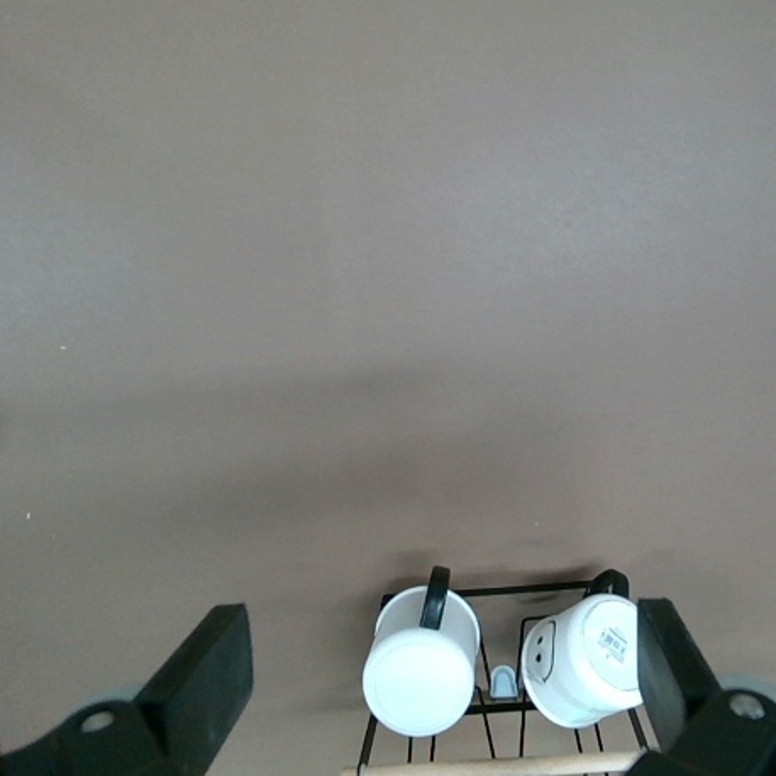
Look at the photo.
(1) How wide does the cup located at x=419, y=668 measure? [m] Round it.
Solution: ~0.08 metres
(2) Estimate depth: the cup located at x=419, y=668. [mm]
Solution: ~512 millimetres
